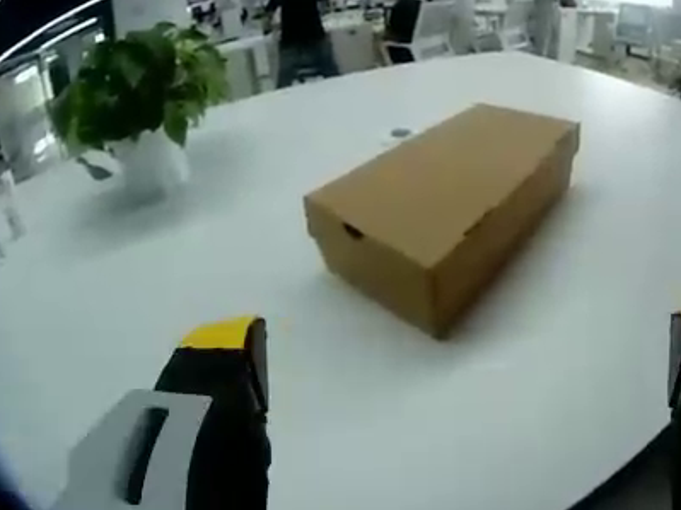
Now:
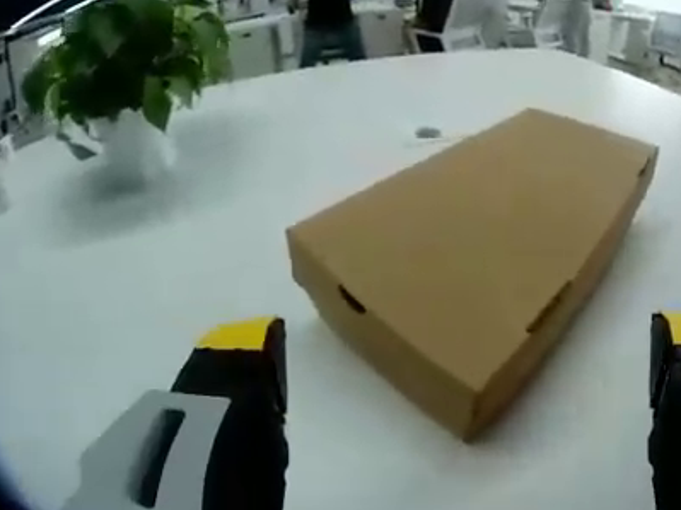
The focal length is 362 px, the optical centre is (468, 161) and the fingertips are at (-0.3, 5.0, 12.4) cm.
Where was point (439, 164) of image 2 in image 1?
[408, 148]
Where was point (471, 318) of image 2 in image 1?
[428, 230]
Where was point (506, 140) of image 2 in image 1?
[458, 128]
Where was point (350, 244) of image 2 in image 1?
[349, 199]
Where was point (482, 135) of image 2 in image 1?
[440, 126]
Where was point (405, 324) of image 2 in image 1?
[386, 238]
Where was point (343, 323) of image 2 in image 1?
[344, 262]
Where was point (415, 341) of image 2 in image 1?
[392, 245]
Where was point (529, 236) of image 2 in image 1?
[469, 184]
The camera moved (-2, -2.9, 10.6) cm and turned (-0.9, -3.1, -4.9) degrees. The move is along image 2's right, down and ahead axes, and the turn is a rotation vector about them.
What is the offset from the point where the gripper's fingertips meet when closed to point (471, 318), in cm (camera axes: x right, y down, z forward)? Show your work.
Match in image 1: (428, 230)
Lens distortion: too large to triangulate
Depth by eye ≈ 15.8 cm
Right of the camera ≈ 0.1 cm
Down from the camera ≈ 7.3 cm
From the fingertips = (right, down, depth) − fingertips = (0.1, 7.3, 15.8) − (-0.3, 5.0, 12.4) = (0.4, 2.3, 3.4) cm
If I closed now, would that point be between the fingertips? no
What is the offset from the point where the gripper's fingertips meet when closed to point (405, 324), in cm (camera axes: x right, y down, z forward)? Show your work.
Match in image 1: (386, 238)
Lens distortion: too large to triangulate
Depth by eye ≈ 15.3 cm
Right of the camera ≈ -2.9 cm
Down from the camera ≈ 7.5 cm
From the fingertips = (right, down, depth) − fingertips = (-2.9, 7.5, 15.3) − (-0.3, 5.0, 12.4) = (-2.6, 2.5, 2.9) cm
If I closed now, would that point be between the fingertips? no
